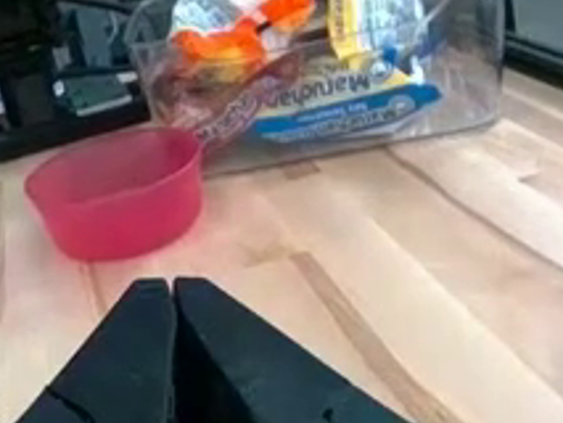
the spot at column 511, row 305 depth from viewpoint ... 43 cm
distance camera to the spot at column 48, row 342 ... 45 cm
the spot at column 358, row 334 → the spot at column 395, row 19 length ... 29 cm
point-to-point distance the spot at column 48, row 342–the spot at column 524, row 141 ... 33 cm
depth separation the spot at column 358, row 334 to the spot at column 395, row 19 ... 21 cm
